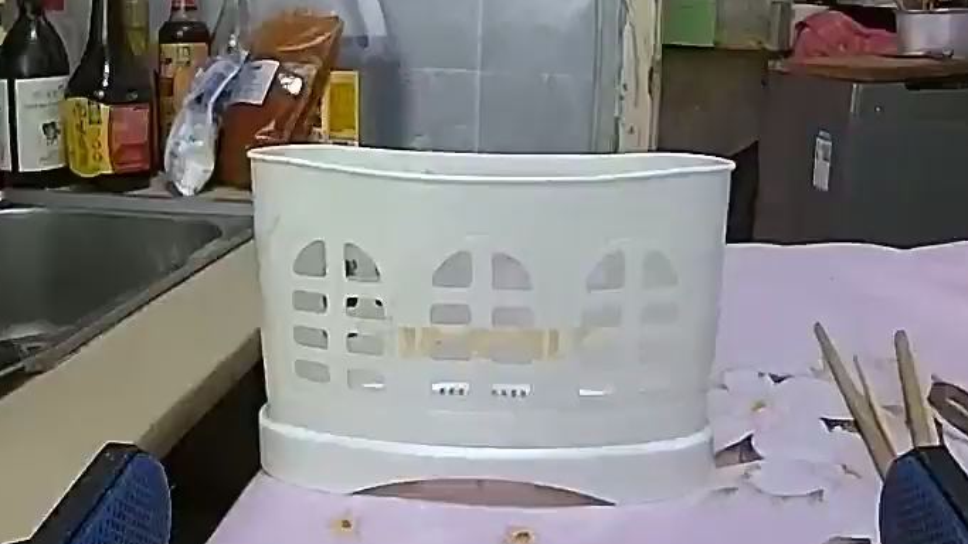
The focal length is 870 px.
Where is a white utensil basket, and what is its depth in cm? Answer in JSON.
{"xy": [459, 315], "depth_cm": 31.2}
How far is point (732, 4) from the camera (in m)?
2.182
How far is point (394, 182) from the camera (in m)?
0.305
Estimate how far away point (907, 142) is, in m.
1.319
